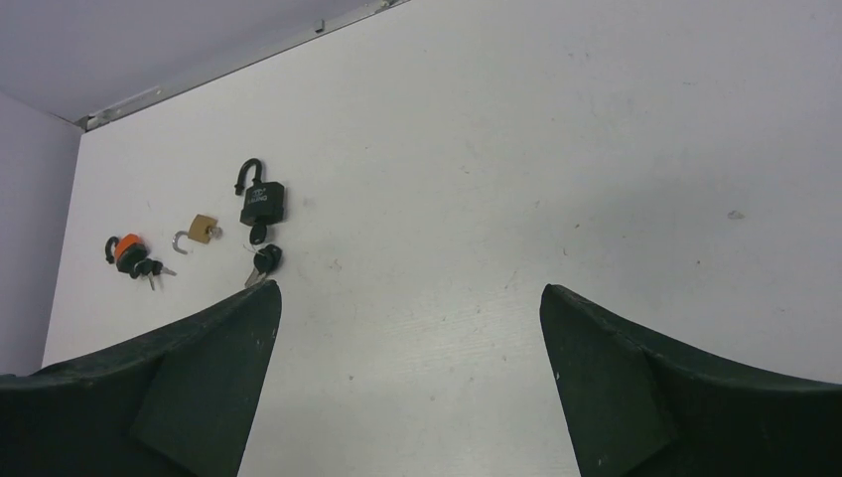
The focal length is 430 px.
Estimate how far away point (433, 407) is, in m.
0.423
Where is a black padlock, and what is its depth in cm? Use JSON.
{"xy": [261, 213], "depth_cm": 53.5}
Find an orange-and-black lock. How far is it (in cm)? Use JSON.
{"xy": [127, 250], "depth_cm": 61.3}
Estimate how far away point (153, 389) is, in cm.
7.8
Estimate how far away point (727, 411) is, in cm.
6.1
